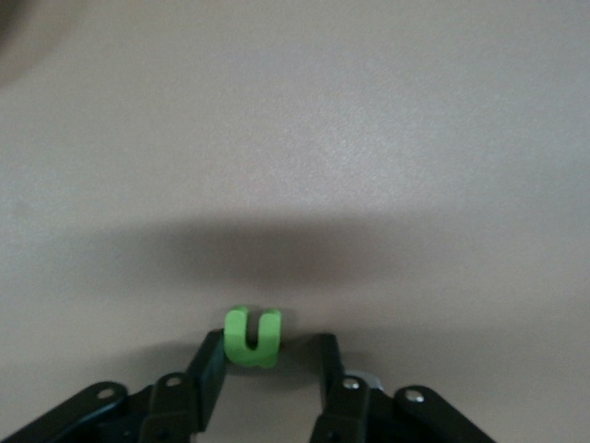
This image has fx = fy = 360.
How far into the scene is pixel [41, 159], counting from the camera? Answer in mm. -> I'd say 158 mm.
Camera-to-pixel [463, 318] range? Answer in mm. -> Close to 153 mm.
Less than 200 mm between the lens and pixel [485, 142]? -> Yes
How much distance lies between pixel [463, 318] and pixel [14, 231], point to point? Answer in mm. -> About 204 mm, straight-line.
Depth of pixel [91, 91] from the viewer? Answer in mm. -> Its depth is about 155 mm.
Pixel [342, 256] is how far from the camera? Answer in mm. -> Maybe 154 mm.
Pixel [485, 142] is how far from pixel [91, 91]? Answer in mm. -> I'd say 171 mm.
How much distance separates the camera from pixel [14, 231]? Answer in mm. -> Its depth is about 160 mm.
